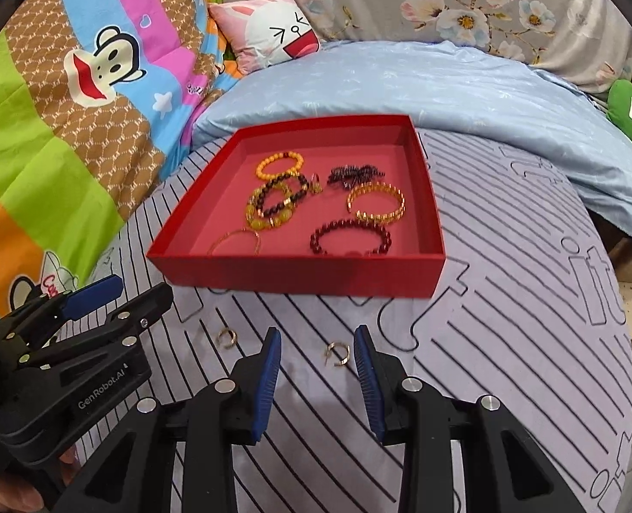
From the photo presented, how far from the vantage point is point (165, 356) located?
198 millimetres

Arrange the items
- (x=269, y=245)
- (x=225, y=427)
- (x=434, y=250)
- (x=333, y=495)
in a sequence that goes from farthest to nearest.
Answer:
(x=269, y=245) > (x=434, y=250) > (x=333, y=495) > (x=225, y=427)

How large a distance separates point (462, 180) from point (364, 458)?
0.294 m

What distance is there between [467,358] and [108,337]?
0.214m

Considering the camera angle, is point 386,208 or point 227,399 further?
point 386,208

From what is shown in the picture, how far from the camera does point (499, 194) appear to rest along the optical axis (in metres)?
0.247

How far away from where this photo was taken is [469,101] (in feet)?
1.186

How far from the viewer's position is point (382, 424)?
0.063 m

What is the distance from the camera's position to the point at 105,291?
0.152 metres

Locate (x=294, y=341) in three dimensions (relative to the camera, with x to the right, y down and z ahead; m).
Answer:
(-0.016, 0.062, 0.189)

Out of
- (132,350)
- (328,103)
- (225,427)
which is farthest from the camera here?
(328,103)

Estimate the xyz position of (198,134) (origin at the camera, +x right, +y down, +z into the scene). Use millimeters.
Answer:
(-254, -267, 498)

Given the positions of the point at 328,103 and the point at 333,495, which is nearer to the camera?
the point at 333,495

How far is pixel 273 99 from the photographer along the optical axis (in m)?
0.457

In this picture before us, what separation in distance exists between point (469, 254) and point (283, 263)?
0.518 ft

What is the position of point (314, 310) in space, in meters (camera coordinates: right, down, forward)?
(-0.001, 0.041, 0.203)

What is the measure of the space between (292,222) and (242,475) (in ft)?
0.752

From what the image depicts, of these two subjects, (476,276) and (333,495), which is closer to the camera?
(333,495)

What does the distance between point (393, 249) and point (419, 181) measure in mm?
79

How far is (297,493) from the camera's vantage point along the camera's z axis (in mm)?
119

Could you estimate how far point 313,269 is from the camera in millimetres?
179

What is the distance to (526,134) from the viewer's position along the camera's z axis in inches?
11.62

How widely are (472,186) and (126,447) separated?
1.127 ft
